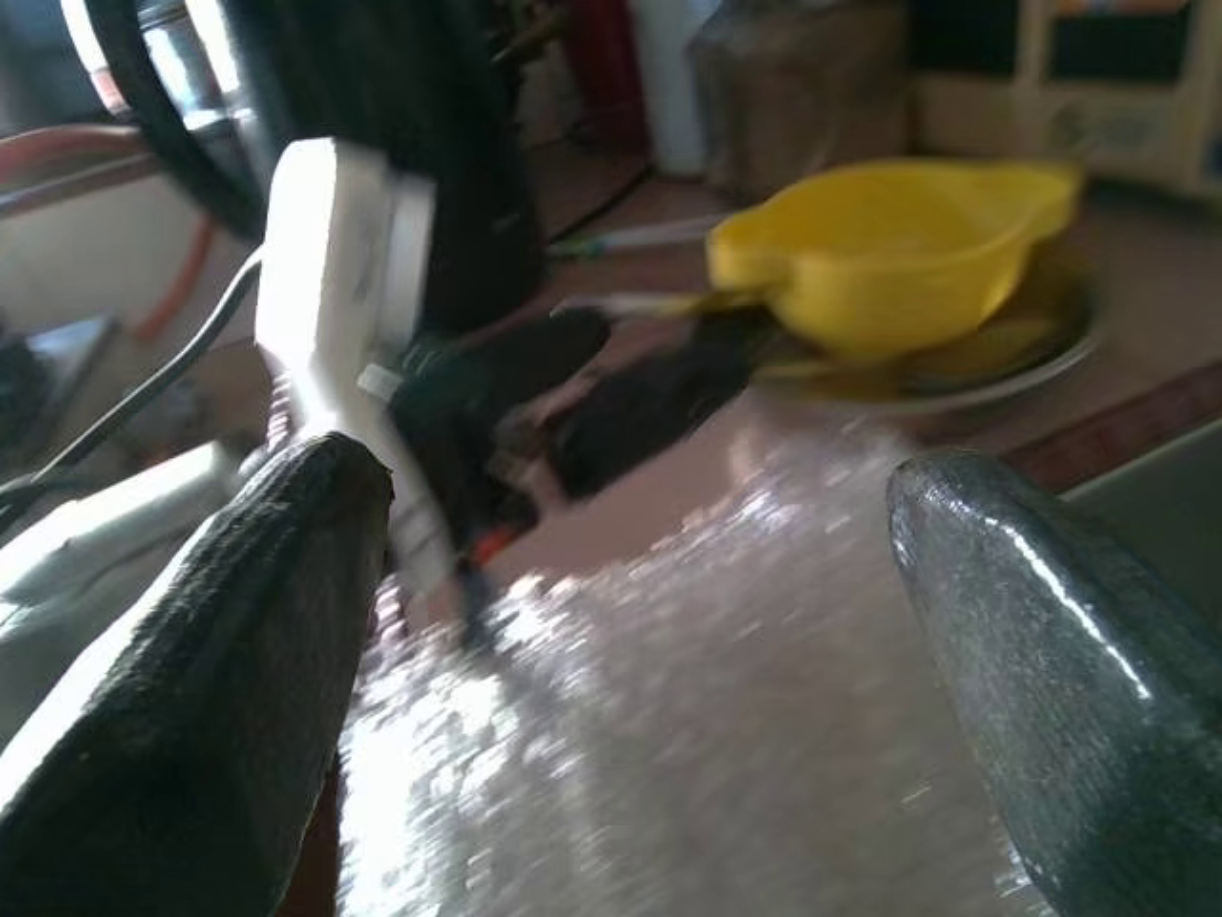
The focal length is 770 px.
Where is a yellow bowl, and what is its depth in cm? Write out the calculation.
Pixel: (875, 276)
Endpoints: (731, 290), (1068, 222)
Apparent size = √((1068 − 731)² + (290 − 222)²) = 344 px
True size ≈ 13.1 cm
Depth = focal length × true size / apparent size = 770 × 13.1 / 344 = 29.3 cm
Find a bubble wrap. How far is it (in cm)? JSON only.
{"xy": [701, 726], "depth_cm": 17.8}
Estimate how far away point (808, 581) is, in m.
0.20
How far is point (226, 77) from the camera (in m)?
0.39
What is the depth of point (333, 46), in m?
0.38
